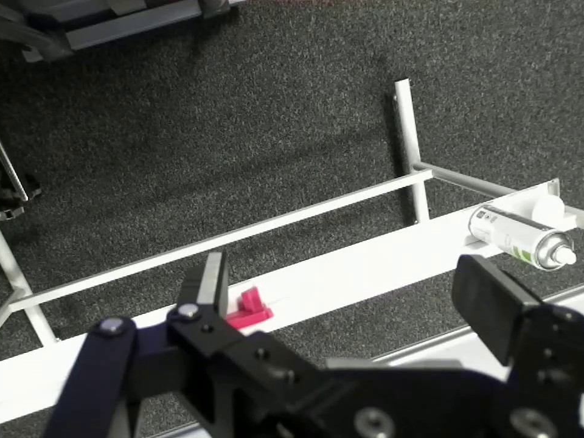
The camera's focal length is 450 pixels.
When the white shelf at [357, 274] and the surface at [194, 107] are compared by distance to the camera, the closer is the white shelf at [357, 274].
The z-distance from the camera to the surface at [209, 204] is 1.48 m.
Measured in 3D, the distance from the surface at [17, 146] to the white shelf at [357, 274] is 1.11 m.
